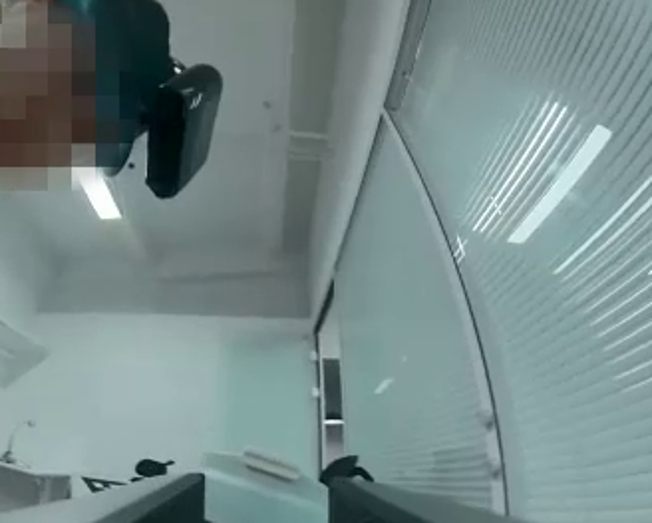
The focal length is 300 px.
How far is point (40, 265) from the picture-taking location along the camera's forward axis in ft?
8.161

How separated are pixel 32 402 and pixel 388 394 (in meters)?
3.220

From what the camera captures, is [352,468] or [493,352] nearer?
[493,352]

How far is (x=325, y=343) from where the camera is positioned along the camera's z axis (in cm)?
267.8

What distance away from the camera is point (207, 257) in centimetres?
320.3

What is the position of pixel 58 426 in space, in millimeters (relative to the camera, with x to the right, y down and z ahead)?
(-2397, 1380, 1754)

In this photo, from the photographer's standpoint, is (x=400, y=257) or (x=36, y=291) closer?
(x=400, y=257)

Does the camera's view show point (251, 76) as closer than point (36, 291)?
Yes

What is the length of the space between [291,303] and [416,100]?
7.421 feet

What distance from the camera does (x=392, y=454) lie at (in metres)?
0.911

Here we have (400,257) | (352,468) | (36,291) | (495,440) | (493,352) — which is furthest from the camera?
(36,291)

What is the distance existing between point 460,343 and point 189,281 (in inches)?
113.22

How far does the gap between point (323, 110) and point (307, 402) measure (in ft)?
7.736

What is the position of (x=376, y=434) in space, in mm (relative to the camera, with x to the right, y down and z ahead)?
(225, 673, 1073)

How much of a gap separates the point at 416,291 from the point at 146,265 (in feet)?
10.133

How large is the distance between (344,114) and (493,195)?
146.2 cm

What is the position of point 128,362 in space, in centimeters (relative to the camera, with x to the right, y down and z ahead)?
(-183.1, 88.0, 228.4)

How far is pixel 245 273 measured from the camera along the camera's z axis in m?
3.133

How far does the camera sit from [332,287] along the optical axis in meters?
2.226

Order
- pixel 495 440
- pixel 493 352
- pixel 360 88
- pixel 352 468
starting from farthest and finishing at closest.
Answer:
pixel 360 88, pixel 352 468, pixel 493 352, pixel 495 440

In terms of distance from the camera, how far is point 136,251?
9.220 ft

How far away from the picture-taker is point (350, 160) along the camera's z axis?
1.718 m

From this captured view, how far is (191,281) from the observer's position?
2972 millimetres
